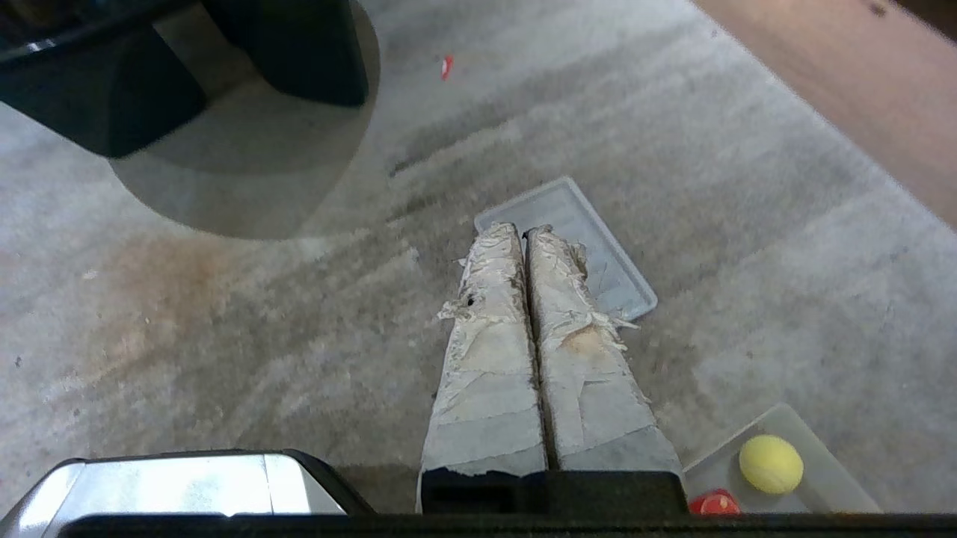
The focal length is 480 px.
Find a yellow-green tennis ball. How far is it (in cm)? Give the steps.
Location: (768, 458)
Edges: (758, 489), (783, 439)
Span in pixels = sqrt((783 - 758)^2 + (489 - 439)^2) = 56 px
Physical span: about 6.6 cm
Depth = focal length * physical span / span in pixels = 480 * 6.6 / 56 = 56.6 cm
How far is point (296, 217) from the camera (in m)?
0.874
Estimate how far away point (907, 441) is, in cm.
60.0
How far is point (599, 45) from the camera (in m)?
0.977
